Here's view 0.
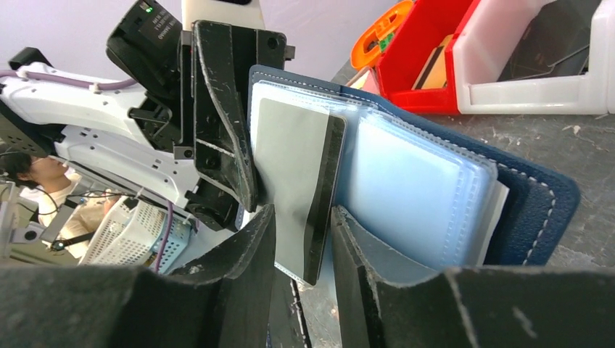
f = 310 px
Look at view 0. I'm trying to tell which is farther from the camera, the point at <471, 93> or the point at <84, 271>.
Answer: The point at <471, 93>
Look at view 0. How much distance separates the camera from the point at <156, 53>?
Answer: Around 0.257 metres
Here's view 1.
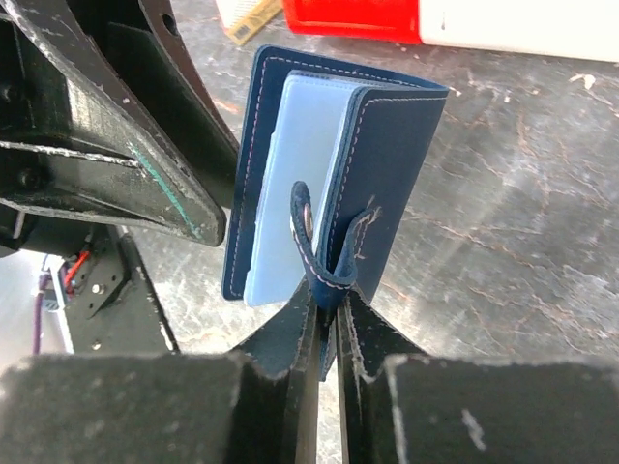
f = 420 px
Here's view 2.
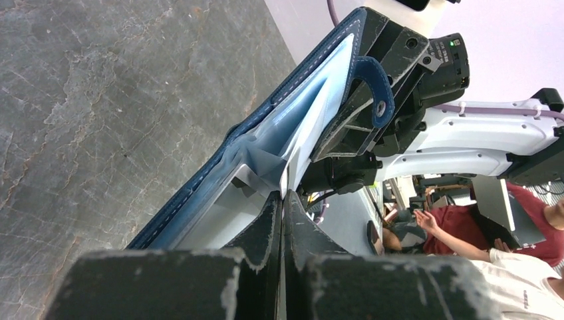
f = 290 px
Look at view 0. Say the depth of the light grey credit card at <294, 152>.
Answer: Around 0.145 metres
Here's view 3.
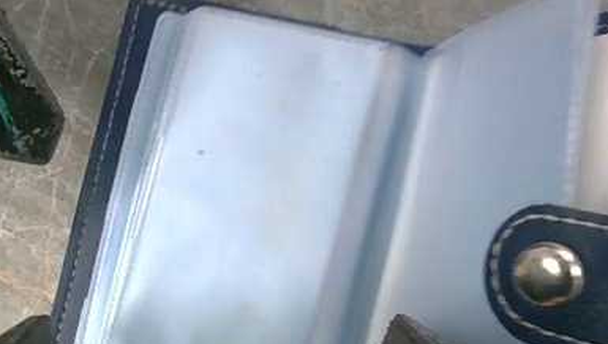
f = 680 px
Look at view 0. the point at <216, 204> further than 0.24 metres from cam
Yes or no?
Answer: Yes
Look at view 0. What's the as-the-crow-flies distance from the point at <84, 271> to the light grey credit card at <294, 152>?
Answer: Around 0.115 metres
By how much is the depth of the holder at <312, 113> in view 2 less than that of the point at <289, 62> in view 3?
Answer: 0.040 metres
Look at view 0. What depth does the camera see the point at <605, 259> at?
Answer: Around 0.202 metres
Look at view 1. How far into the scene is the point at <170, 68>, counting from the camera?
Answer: Around 0.162 metres
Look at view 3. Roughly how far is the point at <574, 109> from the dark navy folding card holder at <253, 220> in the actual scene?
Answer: Around 0.076 metres
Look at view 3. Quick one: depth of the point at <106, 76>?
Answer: Around 0.190 metres
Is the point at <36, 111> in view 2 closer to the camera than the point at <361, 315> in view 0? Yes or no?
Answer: No
